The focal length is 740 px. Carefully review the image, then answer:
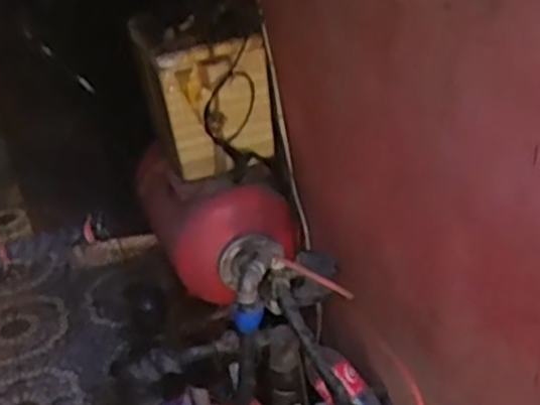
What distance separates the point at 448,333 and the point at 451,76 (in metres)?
0.42

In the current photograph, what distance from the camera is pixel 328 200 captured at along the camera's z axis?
5.293ft

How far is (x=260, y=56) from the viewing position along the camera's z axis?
167.0cm

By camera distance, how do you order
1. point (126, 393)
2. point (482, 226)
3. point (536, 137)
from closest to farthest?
point (536, 137) < point (482, 226) < point (126, 393)

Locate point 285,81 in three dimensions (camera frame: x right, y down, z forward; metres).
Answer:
(0.036, -0.277, 1.698)

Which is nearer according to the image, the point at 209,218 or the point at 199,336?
the point at 209,218

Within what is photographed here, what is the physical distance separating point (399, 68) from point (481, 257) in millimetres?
350

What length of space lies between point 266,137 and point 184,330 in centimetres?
54.1

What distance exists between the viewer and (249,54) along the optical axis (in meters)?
1.65

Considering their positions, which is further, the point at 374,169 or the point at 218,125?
the point at 218,125

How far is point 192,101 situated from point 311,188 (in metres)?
0.34

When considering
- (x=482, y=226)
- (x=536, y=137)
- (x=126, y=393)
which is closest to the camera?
(x=536, y=137)

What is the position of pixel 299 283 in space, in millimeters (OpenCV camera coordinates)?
(60, 163, 1500)

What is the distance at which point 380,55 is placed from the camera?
3.917 ft

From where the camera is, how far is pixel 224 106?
5.500 ft

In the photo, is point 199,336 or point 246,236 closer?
point 246,236

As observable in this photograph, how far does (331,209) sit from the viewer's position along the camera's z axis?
5.291ft

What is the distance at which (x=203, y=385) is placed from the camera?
1.96 metres

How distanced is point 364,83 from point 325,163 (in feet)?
1.08

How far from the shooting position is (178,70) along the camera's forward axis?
1.62 m

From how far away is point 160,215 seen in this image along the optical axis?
71.03 inches

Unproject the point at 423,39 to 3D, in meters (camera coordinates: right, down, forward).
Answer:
(0.221, -0.234, 1.074)

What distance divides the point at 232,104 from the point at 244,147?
0.406 feet
